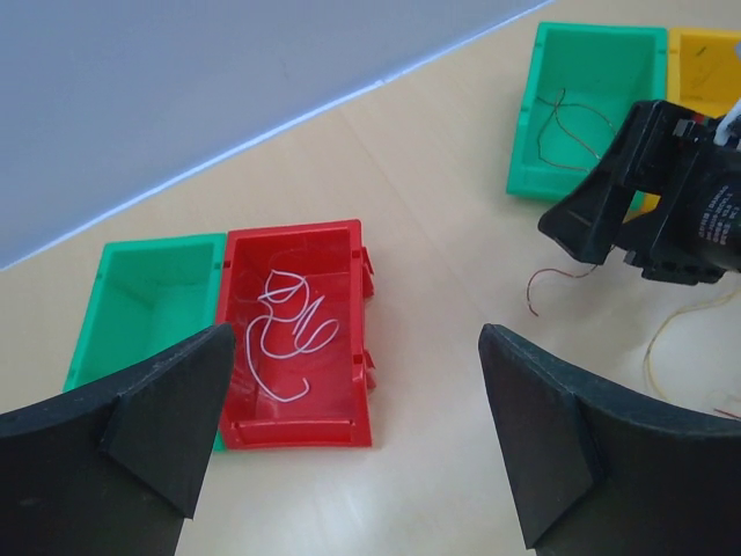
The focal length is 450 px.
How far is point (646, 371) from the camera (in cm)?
37.2
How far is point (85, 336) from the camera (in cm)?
37.7
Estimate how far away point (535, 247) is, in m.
0.44
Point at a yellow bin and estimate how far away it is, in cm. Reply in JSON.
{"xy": [703, 72], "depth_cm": 45.0}
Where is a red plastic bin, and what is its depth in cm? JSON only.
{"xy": [328, 254], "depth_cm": 41.3}
